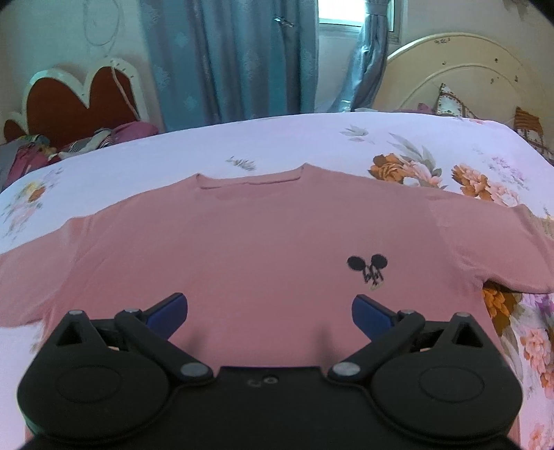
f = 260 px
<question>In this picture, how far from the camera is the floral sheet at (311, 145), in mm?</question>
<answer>Close to 450 mm.</answer>
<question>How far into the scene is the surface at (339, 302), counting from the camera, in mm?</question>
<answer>243 mm.</answer>
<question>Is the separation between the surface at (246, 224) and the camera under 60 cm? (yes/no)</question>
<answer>yes</answer>
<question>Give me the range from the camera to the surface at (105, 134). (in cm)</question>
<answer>About 114.6 cm from the camera.</answer>
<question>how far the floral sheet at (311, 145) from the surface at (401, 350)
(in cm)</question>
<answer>Straight line: 43.1 cm.</answer>
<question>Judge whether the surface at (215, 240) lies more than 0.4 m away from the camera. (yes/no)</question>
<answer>no</answer>
